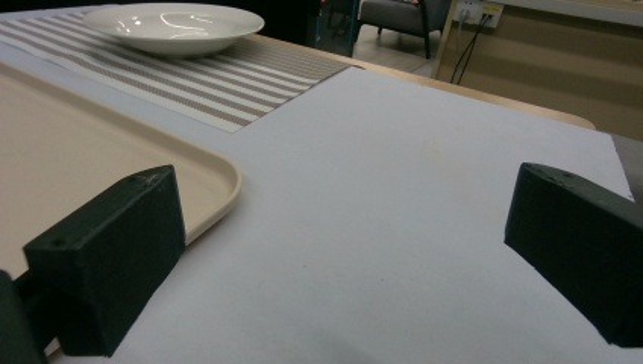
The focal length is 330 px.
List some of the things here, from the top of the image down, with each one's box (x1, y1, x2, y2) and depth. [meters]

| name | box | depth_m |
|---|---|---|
| white plate | [83, 3, 264, 56] | 0.464 |
| striped placemat | [0, 14, 349, 132] | 0.336 |
| beige tray | [0, 64, 241, 278] | 0.225 |

